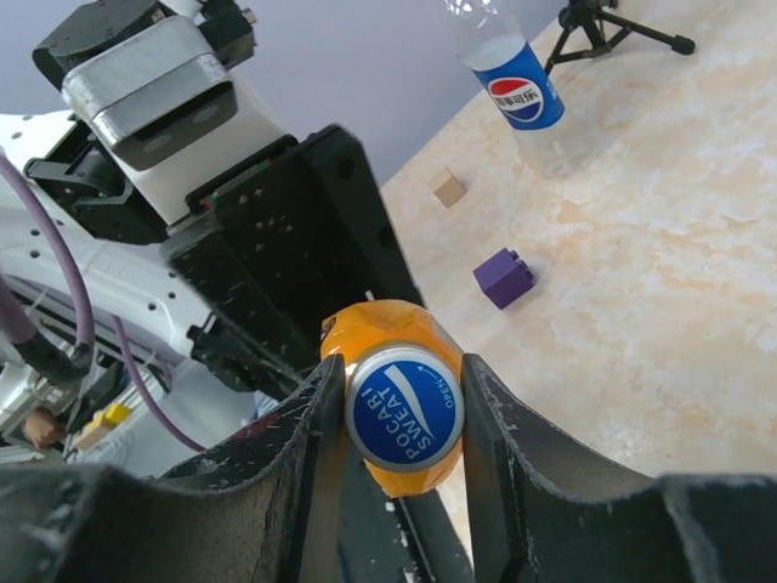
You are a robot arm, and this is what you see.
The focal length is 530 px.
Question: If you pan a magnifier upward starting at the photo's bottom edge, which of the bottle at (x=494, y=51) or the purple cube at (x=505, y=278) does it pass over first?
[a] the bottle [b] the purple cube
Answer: [b]

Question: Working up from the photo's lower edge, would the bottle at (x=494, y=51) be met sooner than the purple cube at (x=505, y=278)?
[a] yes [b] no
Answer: [b]

